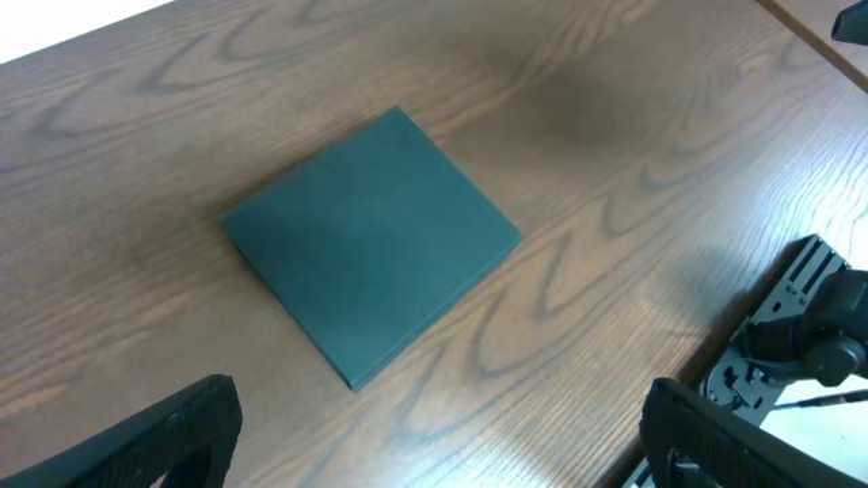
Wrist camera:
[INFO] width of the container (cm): 20.1
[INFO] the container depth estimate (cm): 38.4
